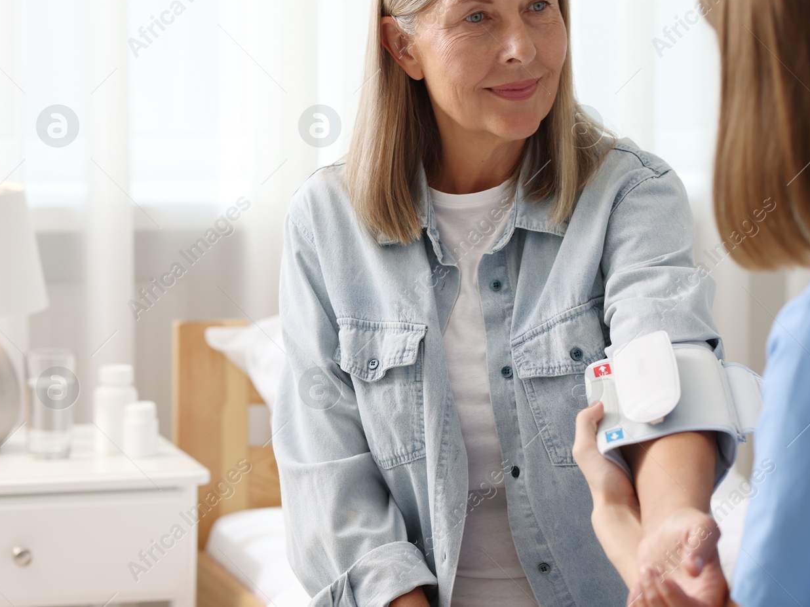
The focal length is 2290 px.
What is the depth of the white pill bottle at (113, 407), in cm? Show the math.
Edge pixels: (115, 363), (115, 453)
Real span ≈ 14.5 cm
Span in pixels = 453 − 363 = 90 px
Distance = focal length × real span ÷ span in pixels = 2290 × 14.5 ÷ 90 = 368.9 cm
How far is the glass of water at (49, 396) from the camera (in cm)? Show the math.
Edge pixels: (52, 348), (52, 458)
Real span ≈ 17.2 cm
Span in pixels = 458 − 348 = 110 px
Distance = focal length × real span ÷ span in pixels = 2290 × 17.2 ÷ 110 = 358.1 cm
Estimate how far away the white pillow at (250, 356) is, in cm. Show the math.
Edge pixels: (271, 316), (271, 409)
Real span ≈ 15.4 cm
Span in pixels = 409 − 316 = 93 px
Distance = focal length × real span ÷ span in pixels = 2290 × 15.4 ÷ 93 = 379.2 cm
